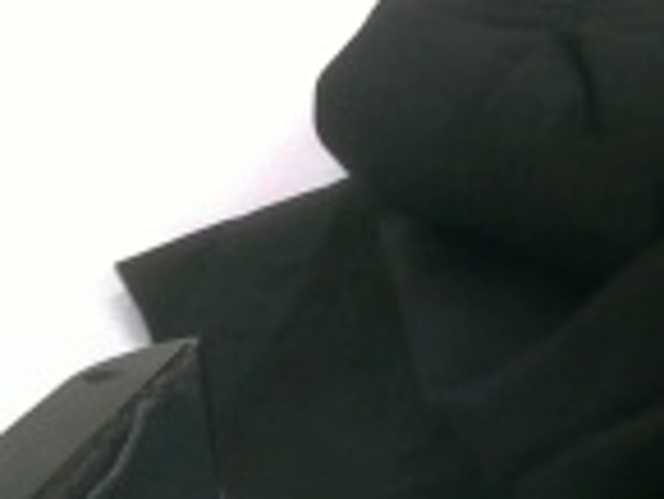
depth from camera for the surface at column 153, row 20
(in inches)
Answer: 9.4
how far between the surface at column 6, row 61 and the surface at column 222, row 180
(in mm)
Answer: 57
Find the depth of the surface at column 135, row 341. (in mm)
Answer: 182
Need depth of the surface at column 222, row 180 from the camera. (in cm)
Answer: 20.8
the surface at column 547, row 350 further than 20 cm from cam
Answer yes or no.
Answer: no
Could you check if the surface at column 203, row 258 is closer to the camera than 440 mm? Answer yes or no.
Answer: yes
